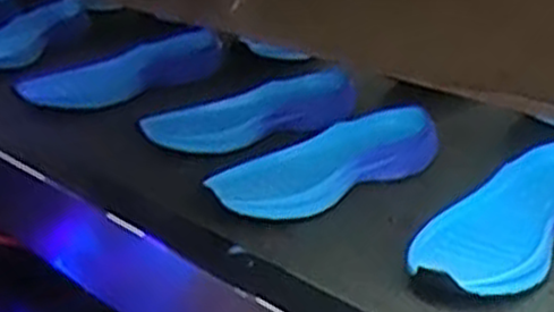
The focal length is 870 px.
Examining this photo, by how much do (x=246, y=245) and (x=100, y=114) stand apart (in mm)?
365

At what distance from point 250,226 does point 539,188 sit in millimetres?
233

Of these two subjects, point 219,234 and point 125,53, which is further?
point 125,53

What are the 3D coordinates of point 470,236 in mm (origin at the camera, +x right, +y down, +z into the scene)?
(138, 57, 609)

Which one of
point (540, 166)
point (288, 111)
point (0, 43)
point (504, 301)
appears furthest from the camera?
point (0, 43)

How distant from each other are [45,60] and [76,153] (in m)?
0.319

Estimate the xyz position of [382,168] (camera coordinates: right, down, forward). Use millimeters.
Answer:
(92, 11, 749)

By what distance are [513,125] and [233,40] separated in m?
0.383

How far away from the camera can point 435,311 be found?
1.847ft

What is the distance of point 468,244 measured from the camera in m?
0.596

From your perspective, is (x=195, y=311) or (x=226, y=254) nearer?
(x=226, y=254)

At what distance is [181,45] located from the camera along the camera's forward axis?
1094 mm

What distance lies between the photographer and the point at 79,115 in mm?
1012

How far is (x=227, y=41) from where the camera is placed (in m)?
1.099

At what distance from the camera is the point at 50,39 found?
1.306 metres

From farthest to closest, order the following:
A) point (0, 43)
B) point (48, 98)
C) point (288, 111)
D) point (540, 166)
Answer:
point (0, 43) > point (48, 98) > point (288, 111) > point (540, 166)

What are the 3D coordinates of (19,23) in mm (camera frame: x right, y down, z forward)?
(-372, -192, 1284)

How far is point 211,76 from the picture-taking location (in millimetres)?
1081

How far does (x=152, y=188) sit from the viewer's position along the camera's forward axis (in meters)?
0.831

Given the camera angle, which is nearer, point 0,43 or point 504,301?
point 504,301

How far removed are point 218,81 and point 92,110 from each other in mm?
164

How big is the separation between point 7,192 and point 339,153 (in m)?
0.616

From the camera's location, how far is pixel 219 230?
0.717 metres
